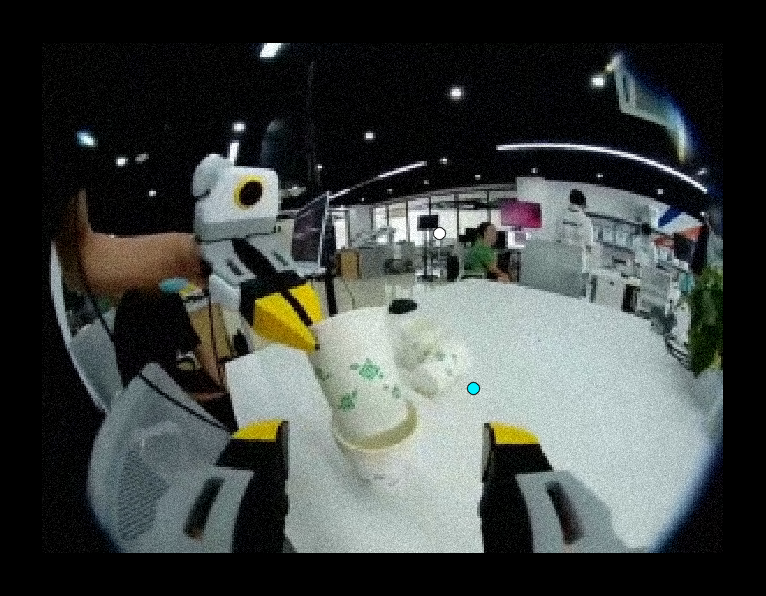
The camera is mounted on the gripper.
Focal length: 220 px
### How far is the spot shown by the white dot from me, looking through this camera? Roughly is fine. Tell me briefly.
Around 5.4m.

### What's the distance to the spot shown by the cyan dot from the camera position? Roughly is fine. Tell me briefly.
Around 0.3m.

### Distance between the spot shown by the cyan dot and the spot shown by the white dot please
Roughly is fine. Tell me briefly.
About 5.6m.

